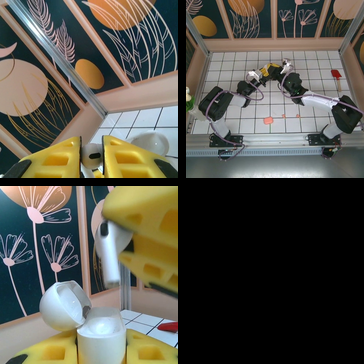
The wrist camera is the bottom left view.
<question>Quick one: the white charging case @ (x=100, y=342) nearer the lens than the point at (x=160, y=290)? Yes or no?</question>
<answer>yes</answer>
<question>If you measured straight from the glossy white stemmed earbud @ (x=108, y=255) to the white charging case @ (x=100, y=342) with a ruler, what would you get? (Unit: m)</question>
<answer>0.034 meters</answer>
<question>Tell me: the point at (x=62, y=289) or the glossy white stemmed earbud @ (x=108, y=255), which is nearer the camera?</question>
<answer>the glossy white stemmed earbud @ (x=108, y=255)</answer>
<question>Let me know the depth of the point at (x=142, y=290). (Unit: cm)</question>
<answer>77.9 centimeters</answer>
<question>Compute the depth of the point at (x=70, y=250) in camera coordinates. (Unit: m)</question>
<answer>0.597 meters</answer>
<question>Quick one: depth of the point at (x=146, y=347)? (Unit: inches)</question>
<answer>2.7 inches</answer>
